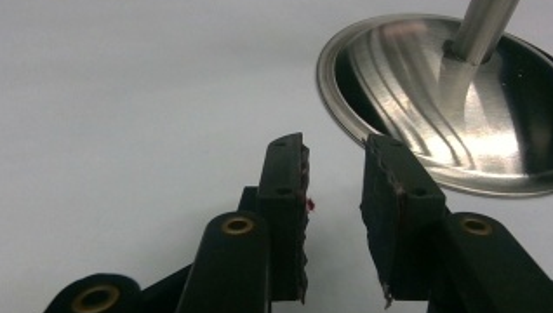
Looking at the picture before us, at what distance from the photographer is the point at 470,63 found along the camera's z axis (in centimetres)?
17.7

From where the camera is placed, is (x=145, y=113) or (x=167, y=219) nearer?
(x=167, y=219)

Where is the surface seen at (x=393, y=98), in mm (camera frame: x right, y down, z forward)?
(56, -28, 178)

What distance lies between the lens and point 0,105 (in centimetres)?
18.0

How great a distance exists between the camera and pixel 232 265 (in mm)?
62

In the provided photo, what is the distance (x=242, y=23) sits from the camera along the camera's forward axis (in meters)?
0.234

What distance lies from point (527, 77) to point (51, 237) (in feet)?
0.730

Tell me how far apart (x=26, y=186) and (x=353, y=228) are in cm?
12.5

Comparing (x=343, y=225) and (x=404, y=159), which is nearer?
(x=404, y=159)

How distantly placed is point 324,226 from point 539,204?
0.290 feet

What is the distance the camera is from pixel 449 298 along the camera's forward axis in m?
0.065

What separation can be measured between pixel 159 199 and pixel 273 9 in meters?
0.157

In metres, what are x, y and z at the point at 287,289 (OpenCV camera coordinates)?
(0.002, 0.028, 0.079)

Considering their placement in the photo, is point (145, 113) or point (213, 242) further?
point (145, 113)

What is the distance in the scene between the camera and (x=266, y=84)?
194 millimetres

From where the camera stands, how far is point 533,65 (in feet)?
0.625

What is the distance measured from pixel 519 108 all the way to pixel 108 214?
7.22 inches

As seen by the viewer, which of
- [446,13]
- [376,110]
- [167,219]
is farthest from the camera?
[446,13]

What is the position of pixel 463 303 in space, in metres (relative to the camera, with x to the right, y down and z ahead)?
(0.030, 0.023, 0.058)

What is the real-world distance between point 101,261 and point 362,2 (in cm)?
22.4

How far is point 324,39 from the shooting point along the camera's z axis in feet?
0.733

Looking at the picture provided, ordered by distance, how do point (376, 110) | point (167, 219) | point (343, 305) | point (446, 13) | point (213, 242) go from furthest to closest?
1. point (446, 13)
2. point (376, 110)
3. point (167, 219)
4. point (343, 305)
5. point (213, 242)

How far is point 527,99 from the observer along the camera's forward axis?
17.4 centimetres
